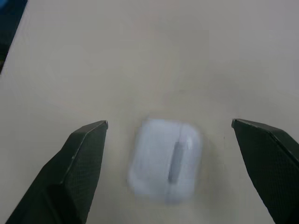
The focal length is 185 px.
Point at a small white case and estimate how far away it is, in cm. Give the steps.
Pixel: (164, 160)
Endpoints: (157, 199), (173, 120)
Apparent size = sqrt((173 - 157)^2 + (199 - 120)^2) = 81 px
Real size ≈ 4.5 cm
Depth = focal length * real size / apparent size = 185 * 4.5 / 81 = 10.3 cm
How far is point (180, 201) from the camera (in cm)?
9.7
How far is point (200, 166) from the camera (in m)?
0.10
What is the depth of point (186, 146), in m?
0.10
